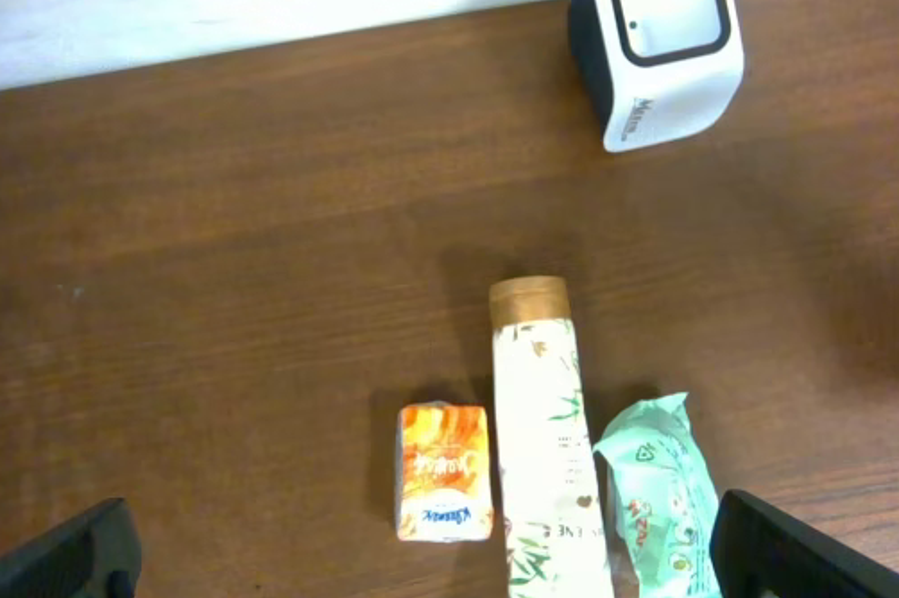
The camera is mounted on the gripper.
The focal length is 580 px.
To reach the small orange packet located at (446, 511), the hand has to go right.
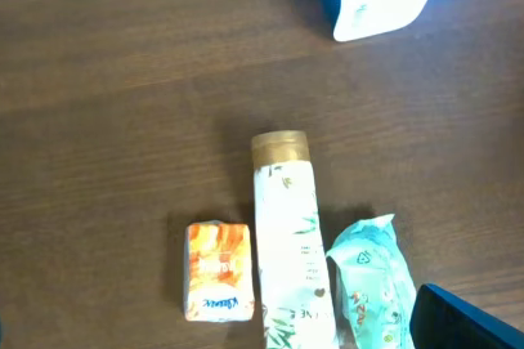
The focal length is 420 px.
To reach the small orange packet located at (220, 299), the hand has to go right.
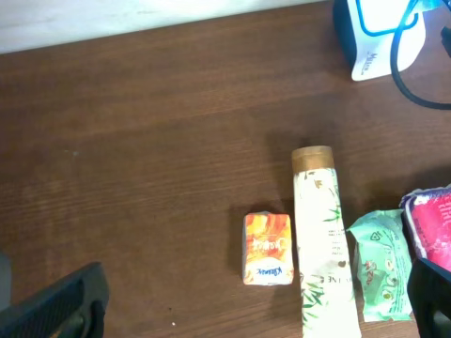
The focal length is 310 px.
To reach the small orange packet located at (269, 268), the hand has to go right.
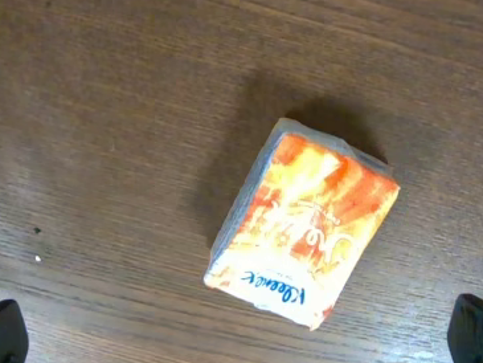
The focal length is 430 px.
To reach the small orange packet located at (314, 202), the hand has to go right.
